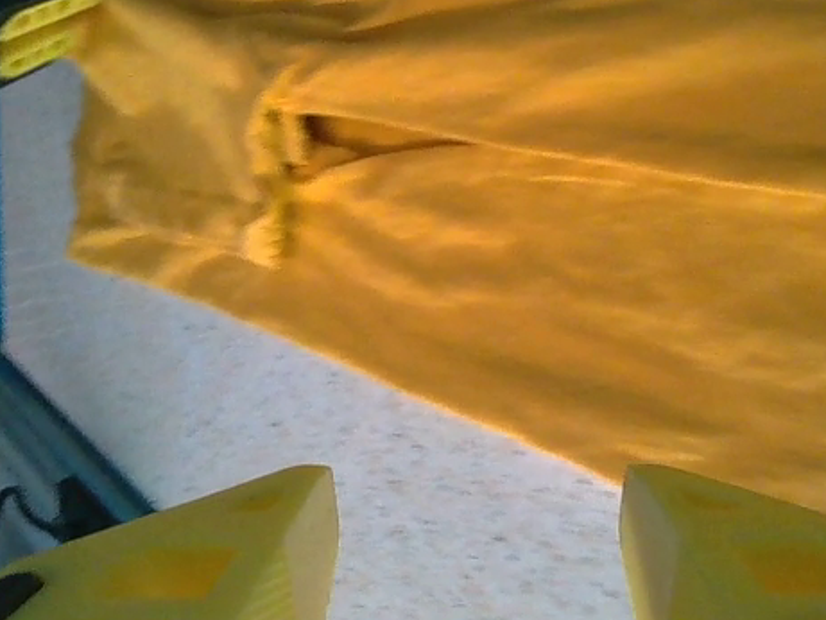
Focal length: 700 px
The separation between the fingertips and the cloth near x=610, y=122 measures 137 millimetres.
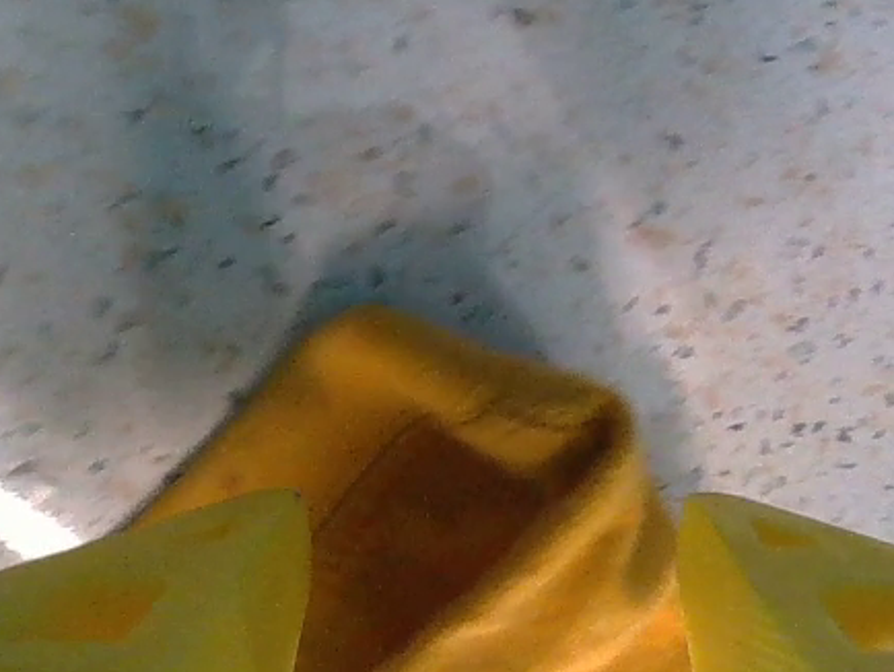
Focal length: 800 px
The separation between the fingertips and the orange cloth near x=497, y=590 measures 7 millimetres.
